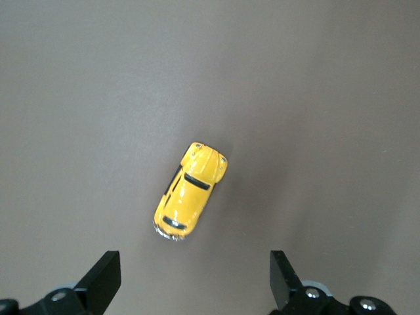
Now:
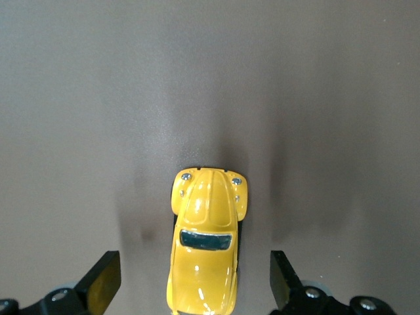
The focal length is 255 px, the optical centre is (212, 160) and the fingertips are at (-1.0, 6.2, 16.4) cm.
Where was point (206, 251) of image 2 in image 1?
[196, 187]
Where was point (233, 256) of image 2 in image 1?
[207, 197]
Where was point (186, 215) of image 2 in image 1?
[191, 166]
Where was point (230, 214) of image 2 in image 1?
[213, 175]
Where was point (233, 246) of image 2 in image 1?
[209, 191]
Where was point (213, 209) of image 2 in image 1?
[206, 168]
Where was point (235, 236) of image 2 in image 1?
[211, 187]
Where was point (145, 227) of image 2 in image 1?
[156, 168]
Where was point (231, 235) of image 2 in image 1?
[210, 185]
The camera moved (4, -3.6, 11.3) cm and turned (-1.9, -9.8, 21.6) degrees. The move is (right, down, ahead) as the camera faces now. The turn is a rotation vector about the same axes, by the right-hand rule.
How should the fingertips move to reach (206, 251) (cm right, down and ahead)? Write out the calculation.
Match in image 1: (196, 187)
Lens distortion: small
With the camera's turn undone = (196, 187) rotated by (1.9, 9.8, -21.6) degrees = (248, 175)
Shift in y = 175 - 251 = -76 px
Pixels from centre = 175 - 160 = 15 px
Depth = (focal length × move down - pixels from centre × move ahead) / shift = (255 × (-3.6) - 15 × 11.3) / (-76) = (-918 - 169.5) / (-76) = -1087.5 / (-76) = 14.3 cm
Right of the camera = (x - centre x) × depth / focal length = (206 - 212) × 14.3 / 255 = -0.3 cm
Down from the camera = (y - centre y) × depth / focal length = (251 - 160) × 14.3 / 255 = 5.1 cm
From the fingertips = (right, down, depth) - fingertips = (-0.3, 5.1, 14.3) - (-1.0, 6.2, 16.4) = (0.7, -1.1, -2.1) cm
Would the fingertips close on that exact spot? maybe
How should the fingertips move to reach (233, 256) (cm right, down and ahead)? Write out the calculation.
Match in image 1: (207, 197)
Lens distortion: small
With the camera's turn undone = (207, 197) rotated by (1.9, 9.8, -21.6) degrees = (262, 180)
Shift in y = 180 - 256 = -76 px
Pixels from centre = 180 - 160 = 20 px
Depth = (focal length × move down - pixels from centre × move ahead) / shift = (255 × (-3.6) - 20 × 11.3) / (-76) = (-918 - 226) / (-76) = -1144 / (-76) = 15.1 cm
Right of the camera = (x - centre x) × depth / focal length = (233 - 212) × 15.1 / 255 = 1.2 cm
Down from the camera = (y - centre y) × depth / focal length = (256 - 160) × 15.1 / 255 = 5.7 cm
From the fingertips = (right, down, depth) - fingertips = (1.2, 5.7, 15.1) - (-1.0, 6.2, 16.4) = (2.2, -0.5, -1.3) cm
Would the fingertips close on that exact spot? maybe
